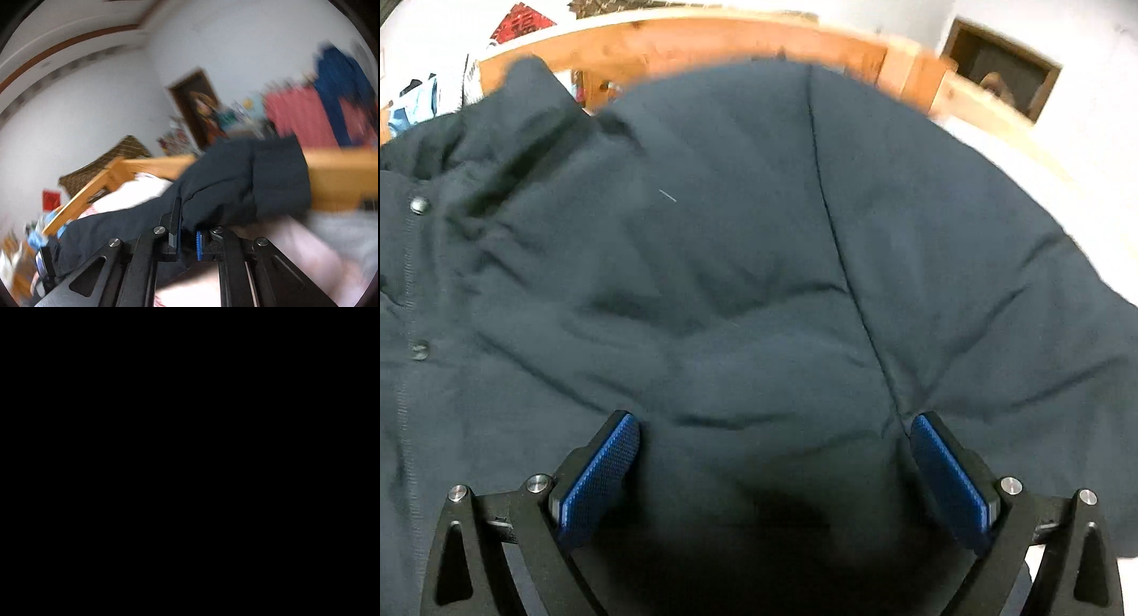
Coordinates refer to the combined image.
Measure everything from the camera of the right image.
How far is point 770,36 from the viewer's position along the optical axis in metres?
0.216

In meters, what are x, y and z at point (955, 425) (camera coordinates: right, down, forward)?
(0.080, 0.048, 0.108)

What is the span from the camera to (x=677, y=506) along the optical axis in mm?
94

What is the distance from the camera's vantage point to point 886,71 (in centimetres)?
24.7

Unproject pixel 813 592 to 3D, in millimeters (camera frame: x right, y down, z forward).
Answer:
(17, 96, 76)

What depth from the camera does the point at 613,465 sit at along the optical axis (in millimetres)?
86

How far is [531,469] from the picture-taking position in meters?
0.085

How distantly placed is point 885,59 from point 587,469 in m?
0.373

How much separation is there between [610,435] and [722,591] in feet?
0.213

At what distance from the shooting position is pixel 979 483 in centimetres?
6.1

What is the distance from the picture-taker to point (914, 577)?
0.246 ft

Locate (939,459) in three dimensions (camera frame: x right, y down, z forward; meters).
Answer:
(0.054, 0.046, 0.080)

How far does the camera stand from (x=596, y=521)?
69 mm

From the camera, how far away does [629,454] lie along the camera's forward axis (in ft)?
0.319
